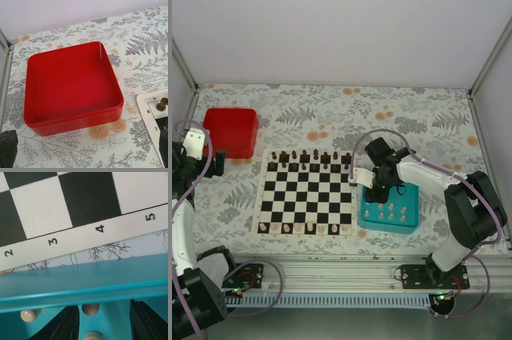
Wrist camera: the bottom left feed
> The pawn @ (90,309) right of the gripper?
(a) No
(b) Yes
a
